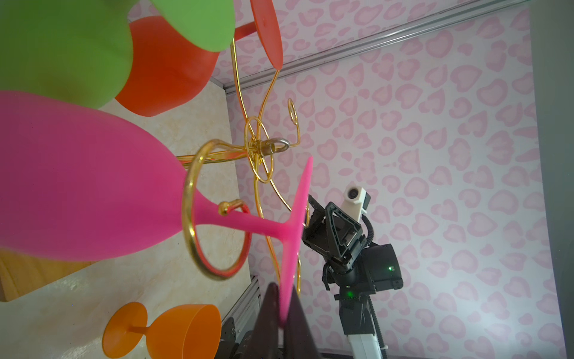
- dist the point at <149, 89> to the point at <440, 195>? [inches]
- It comes to 31.5 inches.
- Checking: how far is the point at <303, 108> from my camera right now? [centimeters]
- 74.9 centimeters from the camera.
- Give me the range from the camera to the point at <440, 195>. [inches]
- It's roughly 25.5 inches from the lens.
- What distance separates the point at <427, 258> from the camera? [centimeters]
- Estimated at 66.9 centimeters.
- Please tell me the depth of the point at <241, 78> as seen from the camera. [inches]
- Its depth is about 30.5 inches.
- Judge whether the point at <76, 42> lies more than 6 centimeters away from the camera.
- Yes.
